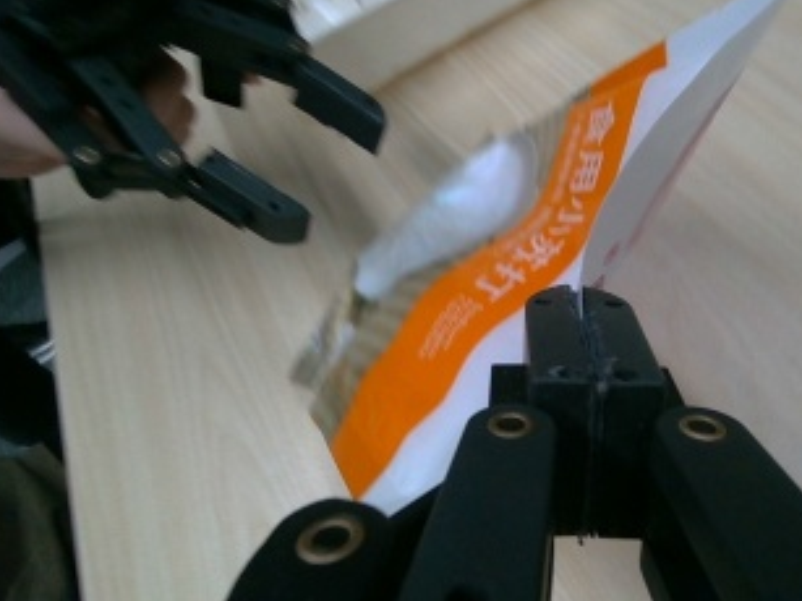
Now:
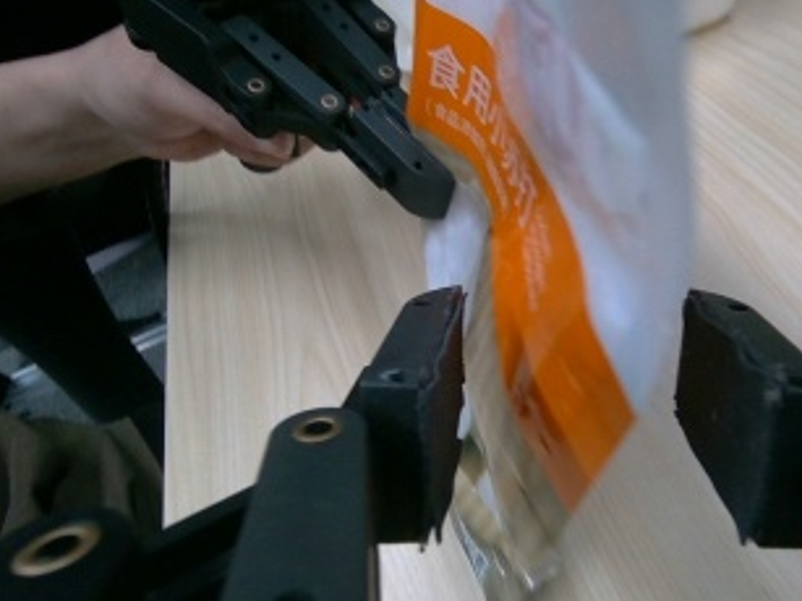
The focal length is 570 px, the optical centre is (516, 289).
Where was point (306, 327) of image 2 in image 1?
[201, 339]
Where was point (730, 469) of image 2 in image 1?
on the gripper
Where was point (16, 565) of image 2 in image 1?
on the gripper
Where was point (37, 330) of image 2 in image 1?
out of view
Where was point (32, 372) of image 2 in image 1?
out of view
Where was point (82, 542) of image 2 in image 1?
on the gripper
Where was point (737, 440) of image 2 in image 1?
on the gripper
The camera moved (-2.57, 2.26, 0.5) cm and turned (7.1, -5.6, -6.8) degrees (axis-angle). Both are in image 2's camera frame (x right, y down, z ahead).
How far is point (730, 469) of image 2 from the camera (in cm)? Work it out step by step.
In image 1: it moves with the camera, so can't triangulate
Depth ≈ 8.3 cm
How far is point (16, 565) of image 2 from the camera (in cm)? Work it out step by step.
In image 1: it moves with the camera, so can't triangulate
Depth ≈ 5.2 cm
